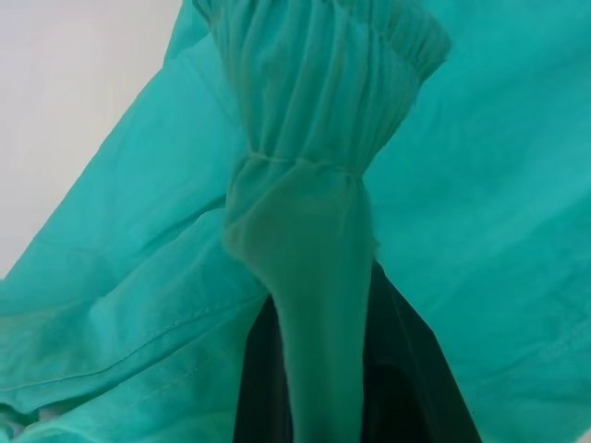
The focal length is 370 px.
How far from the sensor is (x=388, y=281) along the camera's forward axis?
0.231ft

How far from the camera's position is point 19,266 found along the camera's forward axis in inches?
5.75

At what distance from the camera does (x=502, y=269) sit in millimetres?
115

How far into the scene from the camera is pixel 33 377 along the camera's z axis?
128mm

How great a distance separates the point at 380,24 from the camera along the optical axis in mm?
74

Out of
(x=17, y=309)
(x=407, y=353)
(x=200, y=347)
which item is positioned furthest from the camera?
(x=17, y=309)

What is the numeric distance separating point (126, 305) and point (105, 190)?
0.05 meters

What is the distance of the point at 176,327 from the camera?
10.5 cm

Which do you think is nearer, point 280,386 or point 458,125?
point 280,386

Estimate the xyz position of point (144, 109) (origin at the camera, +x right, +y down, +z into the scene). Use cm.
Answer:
(-5.5, -4.2, 13.1)

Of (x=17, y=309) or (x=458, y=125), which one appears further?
(x=17, y=309)

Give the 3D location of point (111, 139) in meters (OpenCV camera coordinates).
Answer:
(-0.070, -0.032, 0.137)

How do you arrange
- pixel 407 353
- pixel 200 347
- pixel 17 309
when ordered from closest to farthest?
pixel 407 353
pixel 200 347
pixel 17 309

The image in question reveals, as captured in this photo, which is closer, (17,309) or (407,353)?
(407,353)

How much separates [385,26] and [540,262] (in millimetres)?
89

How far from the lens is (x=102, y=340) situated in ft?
0.39

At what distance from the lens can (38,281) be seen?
14.2cm

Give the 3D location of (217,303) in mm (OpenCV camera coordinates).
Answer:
(-22, 22, 101)

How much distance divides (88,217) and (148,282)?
47 millimetres

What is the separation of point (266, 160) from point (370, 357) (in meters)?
0.04

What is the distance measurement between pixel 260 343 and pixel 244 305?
3.3 cm

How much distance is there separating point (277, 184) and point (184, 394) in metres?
0.07

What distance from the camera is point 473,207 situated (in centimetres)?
11.2
